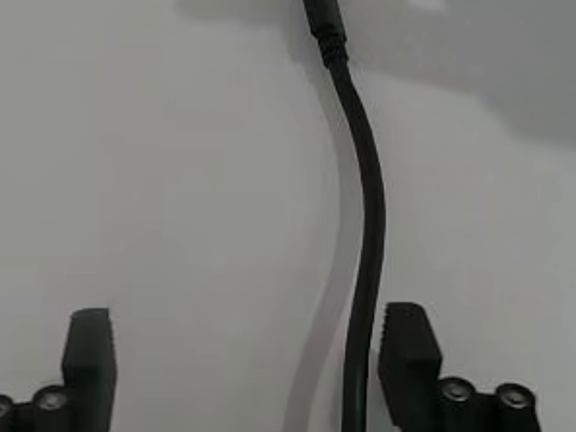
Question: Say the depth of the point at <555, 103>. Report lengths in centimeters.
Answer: 22.6

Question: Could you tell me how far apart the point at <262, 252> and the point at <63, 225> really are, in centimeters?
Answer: 6.0

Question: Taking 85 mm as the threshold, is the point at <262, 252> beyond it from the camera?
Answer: yes

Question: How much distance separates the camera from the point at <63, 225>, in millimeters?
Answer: 220

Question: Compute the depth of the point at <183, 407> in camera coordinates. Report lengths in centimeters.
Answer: 19.2

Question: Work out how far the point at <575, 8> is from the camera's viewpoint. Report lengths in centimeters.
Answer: 24.1

